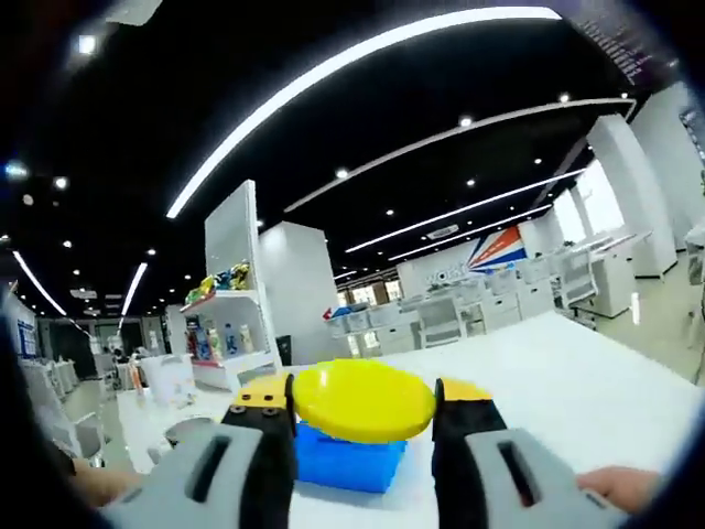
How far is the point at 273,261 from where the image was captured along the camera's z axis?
127.03 inches

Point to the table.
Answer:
[573, 386]

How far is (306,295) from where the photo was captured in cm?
327.1

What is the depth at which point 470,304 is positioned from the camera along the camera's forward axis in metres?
2.214

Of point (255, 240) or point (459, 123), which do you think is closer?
point (255, 240)

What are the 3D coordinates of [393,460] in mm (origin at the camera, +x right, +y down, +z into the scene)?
(48, 314, 274)

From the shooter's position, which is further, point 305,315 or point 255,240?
point 305,315

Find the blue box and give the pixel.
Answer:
(336, 461)

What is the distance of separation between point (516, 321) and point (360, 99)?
2.759 meters

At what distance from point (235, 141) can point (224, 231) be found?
2.625 feet

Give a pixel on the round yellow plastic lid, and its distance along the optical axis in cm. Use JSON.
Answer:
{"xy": [364, 400], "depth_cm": 8.4}

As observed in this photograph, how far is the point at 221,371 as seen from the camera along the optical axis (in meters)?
0.940

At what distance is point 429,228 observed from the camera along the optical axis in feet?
17.619

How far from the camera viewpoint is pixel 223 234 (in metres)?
1.553

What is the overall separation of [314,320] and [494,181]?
4.322 metres

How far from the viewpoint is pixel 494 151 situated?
3084 millimetres

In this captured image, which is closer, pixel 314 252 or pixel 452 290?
pixel 452 290

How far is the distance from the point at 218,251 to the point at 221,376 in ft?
3.308

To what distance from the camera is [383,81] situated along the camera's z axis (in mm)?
1740

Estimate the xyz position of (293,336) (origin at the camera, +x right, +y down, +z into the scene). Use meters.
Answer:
(-0.906, 0.918, 2.794)
